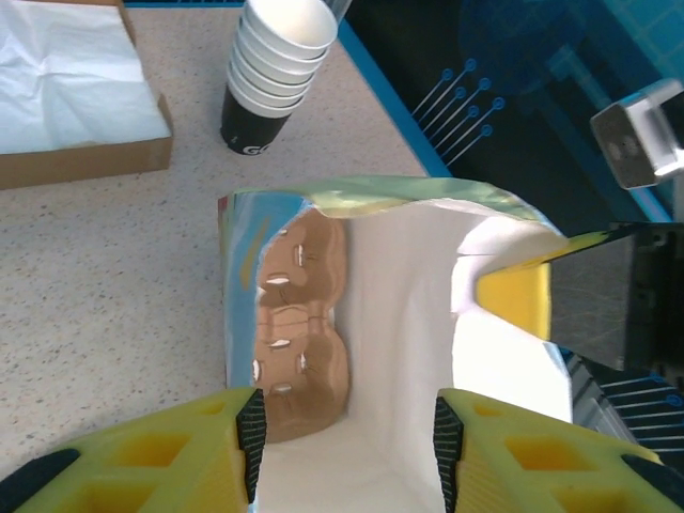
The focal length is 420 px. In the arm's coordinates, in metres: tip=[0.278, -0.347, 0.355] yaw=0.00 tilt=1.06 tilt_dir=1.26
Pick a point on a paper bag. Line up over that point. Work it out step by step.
Paper bag: pixel (431, 339)
Going straight down, the gripper lands at: (163, 465)
Gap right in the image: about 0.102 m
Gap up in the image: about 0.058 m
Image right, in the arm's axes = (cos(yaw), sin(yaw)) = (cos(0.00), sin(0.00)) = (1.000, 0.000)
Image up, in the arm's axes = (-sin(yaw), cos(yaw)) = (0.000, 1.000)
Move = gap right * image right + gap up * image up = 0.102 * (1.000, 0.000) + 0.058 * (0.000, 1.000) = (0.102, 0.058) m
Goal = tip + move = (0.278, -0.347) + (0.102, 0.058) = (0.380, -0.289) m
Distance to move = sqrt(0.102^2 + 0.058^2) = 0.117 m
Lined up to begin with (within 0.02 m)? 0.117 >= 0.02, so no
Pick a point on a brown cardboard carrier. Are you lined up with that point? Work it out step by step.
Brown cardboard carrier: pixel (22, 170)
Going straight down, the gripper lands at: (163, 465)
Gap right in the image: about -0.174 m
Gap up in the image: about 0.233 m
Image right, in the arm's axes = (cos(yaw), sin(yaw)) = (cos(0.00), sin(0.00)) = (1.000, 0.000)
Image up, in the arm's axes = (-sin(yaw), cos(yaw)) = (0.000, 1.000)
Move = gap right * image right + gap up * image up = -0.174 * (1.000, 0.000) + 0.233 * (0.000, 1.000) = (-0.174, 0.233) m
Goal = tip + move = (0.278, -0.347) + (-0.174, 0.233) = (0.104, -0.114) m
Distance to move = sqrt((-0.174)^2 + 0.233^2) = 0.291 m
Lined up (within 0.02 m)? 0.291 >= 0.02, so no
